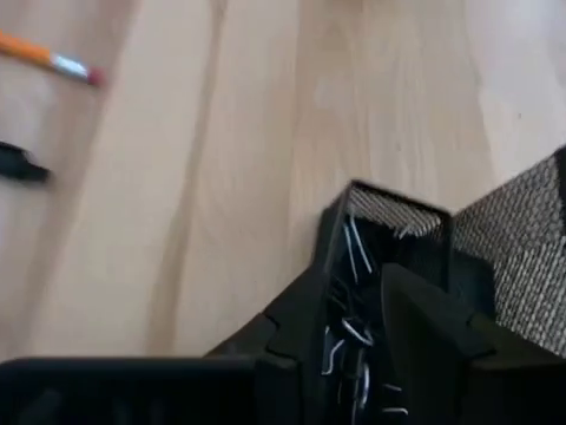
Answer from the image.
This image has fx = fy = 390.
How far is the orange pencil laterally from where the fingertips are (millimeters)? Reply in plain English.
Should be 152mm to the left.
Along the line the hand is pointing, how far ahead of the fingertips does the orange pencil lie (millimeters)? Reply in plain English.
That'd be 91mm.
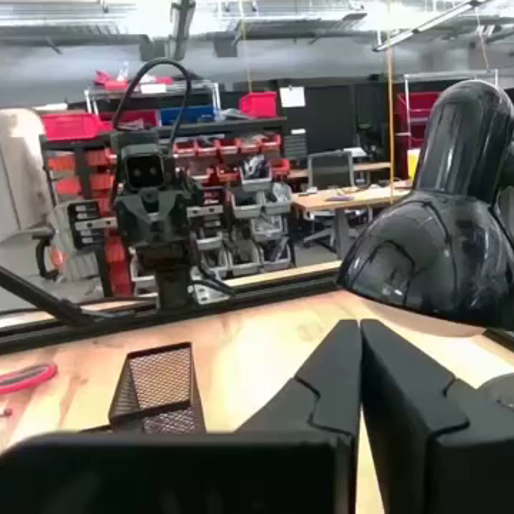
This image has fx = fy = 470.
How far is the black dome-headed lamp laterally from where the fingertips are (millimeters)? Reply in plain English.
Should be 55mm to the right.
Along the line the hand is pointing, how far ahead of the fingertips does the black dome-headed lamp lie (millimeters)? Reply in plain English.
That'd be 144mm.
